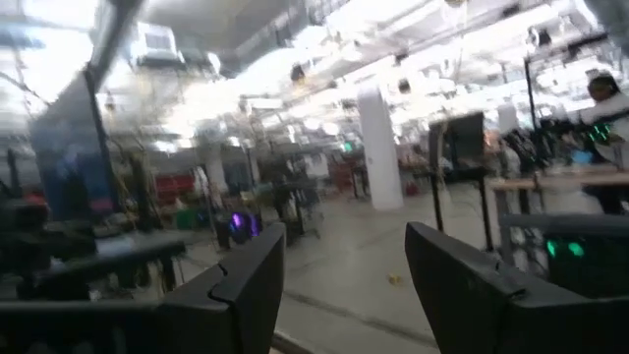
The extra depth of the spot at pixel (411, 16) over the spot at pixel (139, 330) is 3.73 m.
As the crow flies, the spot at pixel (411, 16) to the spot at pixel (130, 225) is 3.72 m.
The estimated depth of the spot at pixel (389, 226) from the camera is 4.77 m.
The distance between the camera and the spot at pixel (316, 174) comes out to 5.27 m.
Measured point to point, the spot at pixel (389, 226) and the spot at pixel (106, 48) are 3.97 m apart.
